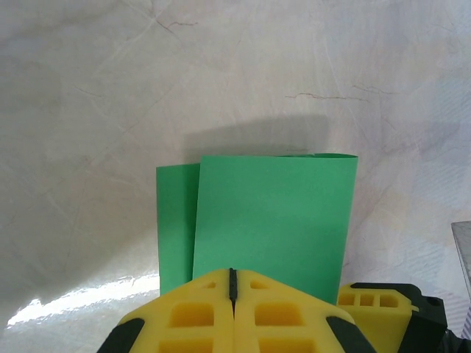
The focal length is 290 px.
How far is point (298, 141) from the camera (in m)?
0.143
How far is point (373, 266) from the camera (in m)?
0.229
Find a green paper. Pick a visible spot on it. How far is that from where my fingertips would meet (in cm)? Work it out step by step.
Where the fingertips would meet: at (233, 286), depth ~ 9.3 cm
Green paper: at (274, 213), depth ~ 10.9 cm
Forward = object depth - fingertip depth = 10.9 - 9.3 = 1.6 cm
Right of the fingertips ~ 1.5 cm
Down from the fingertips ~ -2.2 cm
Distance = sqrt(forward**2 + right**2 + down**2) = sqrt(1.6**2 + 1.5**2 + (-2.2)**2) = 3.1 cm
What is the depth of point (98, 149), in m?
0.088
